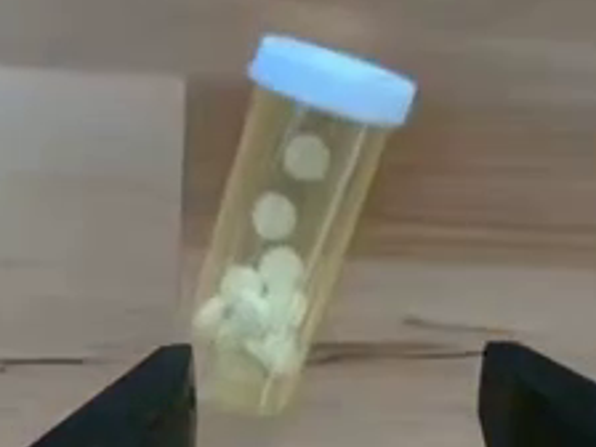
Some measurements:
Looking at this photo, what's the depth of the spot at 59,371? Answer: roughly 17.1 centimetres
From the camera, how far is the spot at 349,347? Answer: roughly 17.3 centimetres
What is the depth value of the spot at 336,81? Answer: roughly 14.7 centimetres
